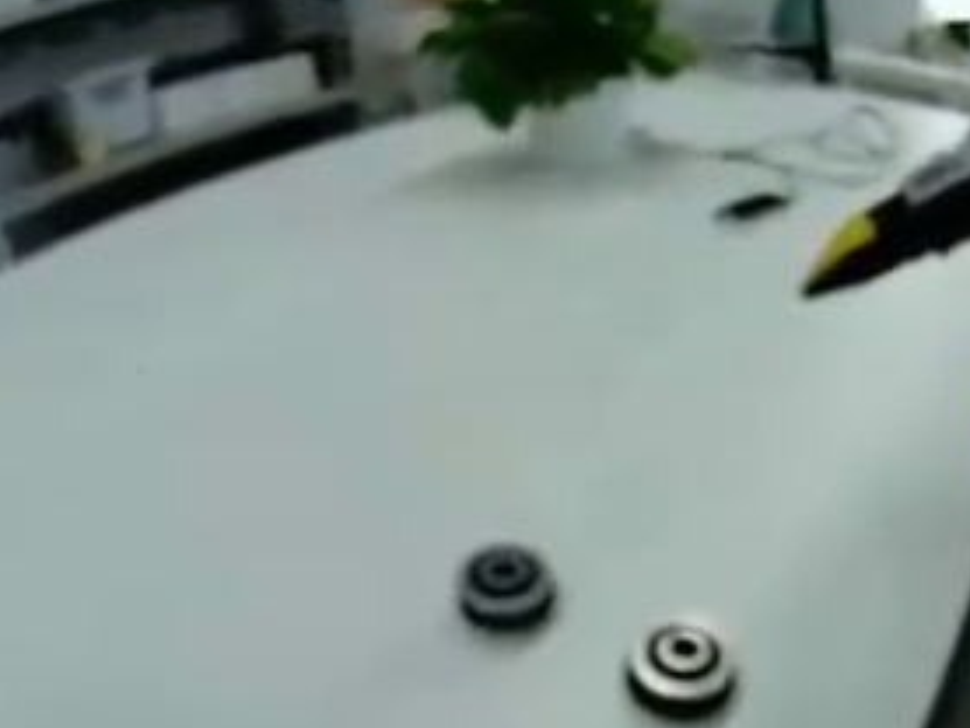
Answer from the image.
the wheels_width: 40 mm
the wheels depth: 311 mm
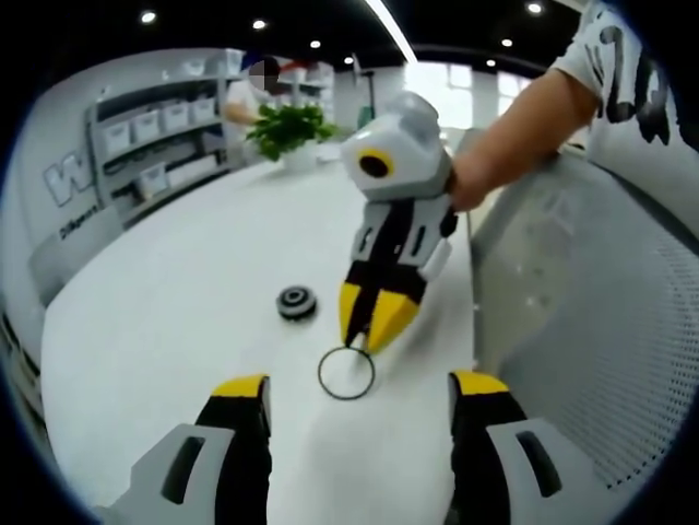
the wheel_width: 41 mm
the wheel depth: 227 mm
